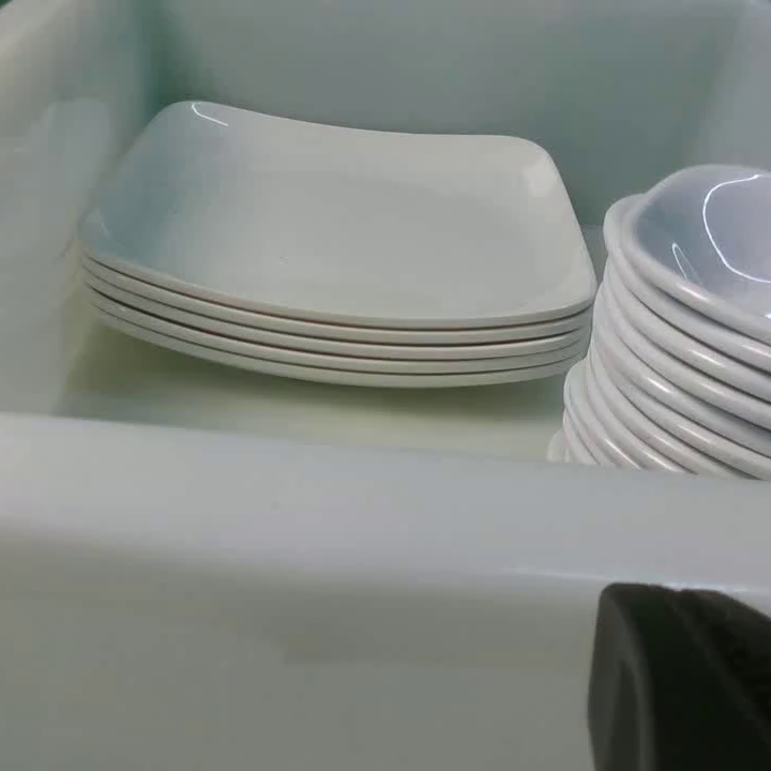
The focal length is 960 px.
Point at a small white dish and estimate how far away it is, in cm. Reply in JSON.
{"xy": [288, 217], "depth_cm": 49.1}
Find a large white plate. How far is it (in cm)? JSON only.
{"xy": [259, 335], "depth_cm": 39.3}
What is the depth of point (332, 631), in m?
0.138
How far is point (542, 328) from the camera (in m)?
0.392
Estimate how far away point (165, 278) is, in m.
0.386
